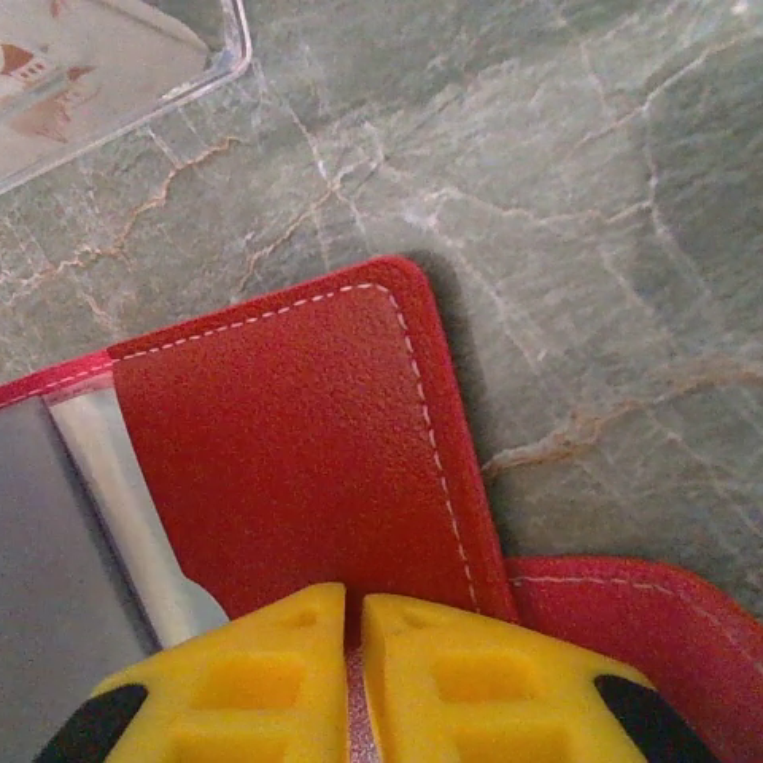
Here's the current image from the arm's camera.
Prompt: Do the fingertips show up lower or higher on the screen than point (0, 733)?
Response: Higher.

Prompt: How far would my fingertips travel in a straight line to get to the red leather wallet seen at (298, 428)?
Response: About 0.03 m.

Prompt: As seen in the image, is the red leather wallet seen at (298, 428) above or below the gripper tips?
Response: Above.

